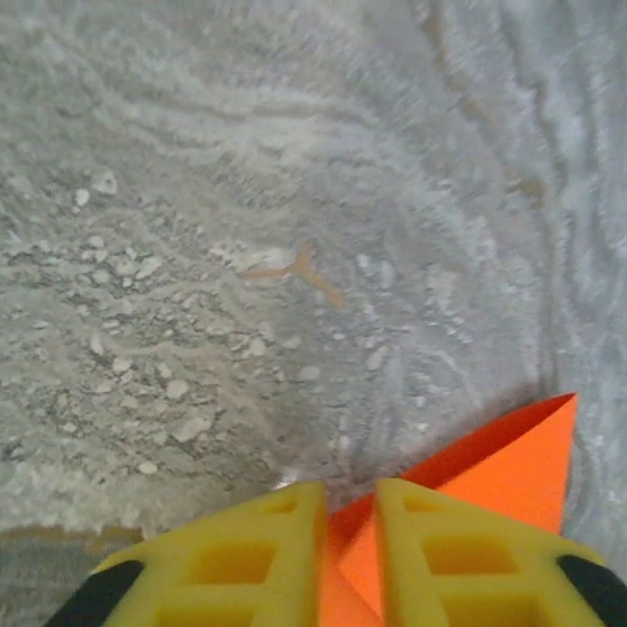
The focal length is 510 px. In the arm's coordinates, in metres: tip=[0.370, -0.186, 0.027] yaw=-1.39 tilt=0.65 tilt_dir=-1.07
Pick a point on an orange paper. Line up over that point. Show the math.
Orange paper: pixel (508, 466)
Where the gripper would land: (313, 479)
Offset right in the picture ≈ 0.049 m
Offset up in the picture ≈ -0.010 m, ignoring height (the point only appears above the landing spot because of the viewpoint)
Picture right, in the arm's axes = (cos(yaw), sin(yaw)) = (cos(-1.39), sin(-1.39)) = (0.180, -0.984)
Picture up, in the arm's axes = (-sin(yaw), cos(yaw)) = (0.984, 0.180)
Move = offset right × picture right + offset up × picture up = 0.049 × (0.180, -0.984) + (-0.010) × (0.984, 0.180) = (-0.001, -0.050) m
New position = tip + move = (0.370, -0.186) + (-0.001, -0.050) = (0.369, -0.236) m
Distance to move = √((-0.001)² + (-0.050)²) = 0.050 m
Lined up to begin with (within 0.02 m)? 0.050 ≥ 0.02, so no
